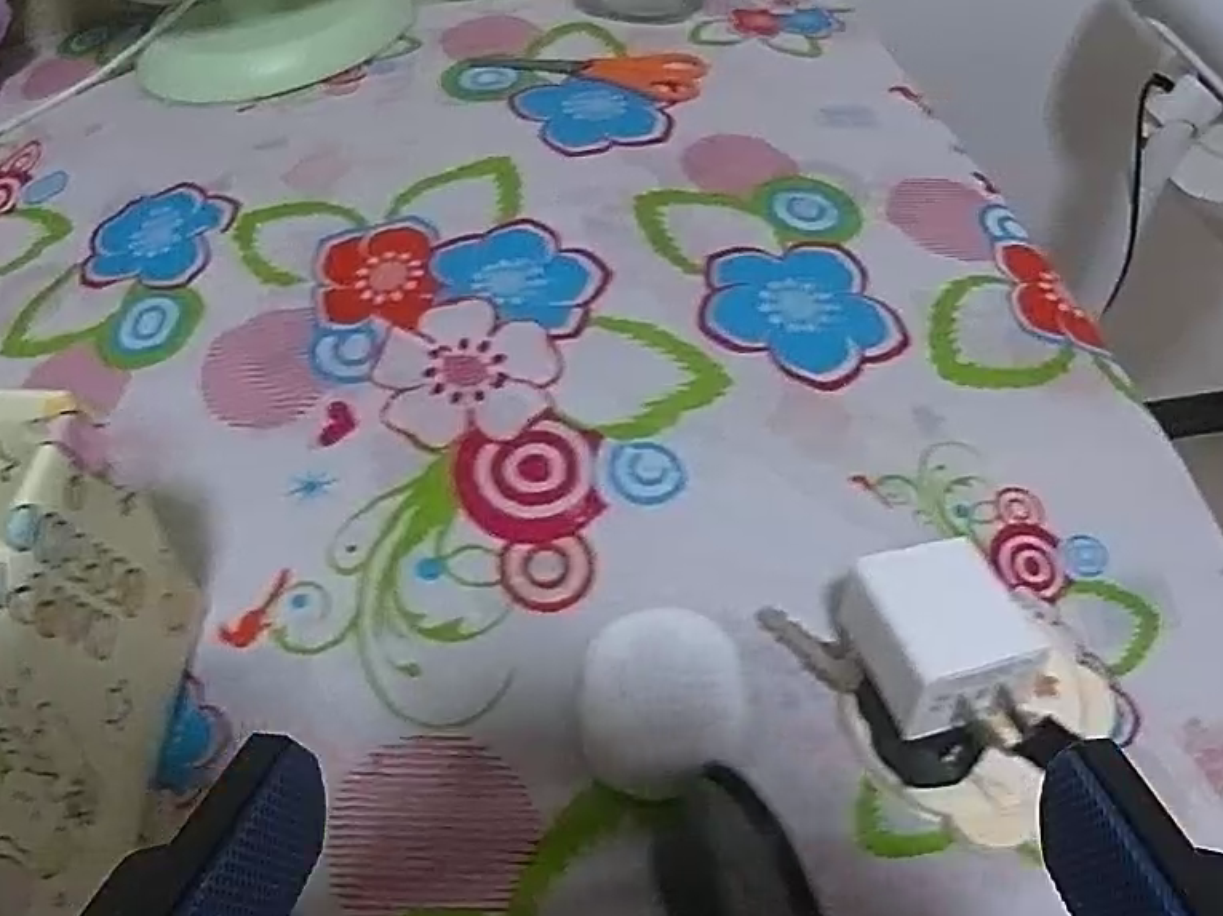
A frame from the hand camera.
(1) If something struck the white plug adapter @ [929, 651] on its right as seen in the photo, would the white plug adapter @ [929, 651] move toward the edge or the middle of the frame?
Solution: the middle
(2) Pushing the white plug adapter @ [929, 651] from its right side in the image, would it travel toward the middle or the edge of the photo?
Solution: the middle
